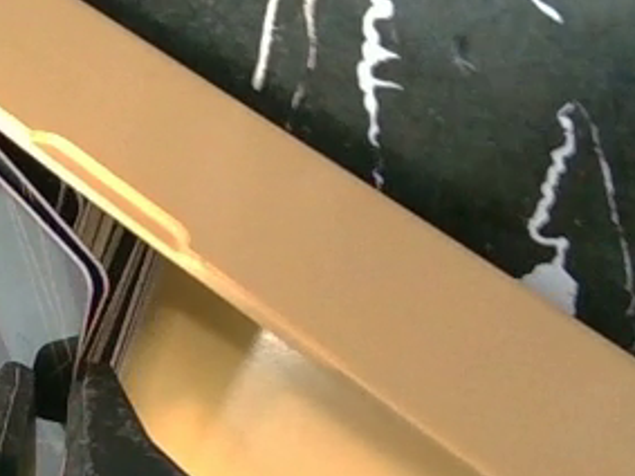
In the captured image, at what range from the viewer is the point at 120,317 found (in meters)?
0.163

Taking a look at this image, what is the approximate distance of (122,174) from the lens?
116 millimetres

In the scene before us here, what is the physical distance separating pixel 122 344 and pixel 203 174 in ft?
0.184

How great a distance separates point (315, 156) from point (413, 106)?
15 millimetres

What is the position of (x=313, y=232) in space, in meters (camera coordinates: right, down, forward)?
(-0.001, -0.001, 0.123)

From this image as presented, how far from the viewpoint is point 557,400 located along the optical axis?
0.116m

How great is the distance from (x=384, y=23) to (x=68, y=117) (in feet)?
0.147

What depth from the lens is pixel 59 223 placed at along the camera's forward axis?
0.141 m

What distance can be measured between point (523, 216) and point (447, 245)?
11 millimetres

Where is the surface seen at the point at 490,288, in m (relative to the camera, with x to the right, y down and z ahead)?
(0.021, 0.006, 0.130)

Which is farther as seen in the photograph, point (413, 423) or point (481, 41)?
point (481, 41)

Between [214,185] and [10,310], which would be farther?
[10,310]

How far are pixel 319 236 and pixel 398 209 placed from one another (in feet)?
0.058

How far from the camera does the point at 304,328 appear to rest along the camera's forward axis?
10.7 centimetres

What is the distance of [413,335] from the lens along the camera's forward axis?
11.4 centimetres

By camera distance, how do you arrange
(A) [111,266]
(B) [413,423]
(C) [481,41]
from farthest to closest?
(A) [111,266] → (C) [481,41] → (B) [413,423]

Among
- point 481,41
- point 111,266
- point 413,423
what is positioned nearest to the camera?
point 413,423

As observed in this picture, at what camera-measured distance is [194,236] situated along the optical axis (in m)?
0.111

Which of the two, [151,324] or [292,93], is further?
[151,324]

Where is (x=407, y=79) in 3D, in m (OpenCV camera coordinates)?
(0.011, -0.021, 0.138)

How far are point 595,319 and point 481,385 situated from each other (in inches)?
1.18

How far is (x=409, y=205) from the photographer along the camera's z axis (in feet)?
0.472

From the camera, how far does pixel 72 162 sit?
0.380 feet
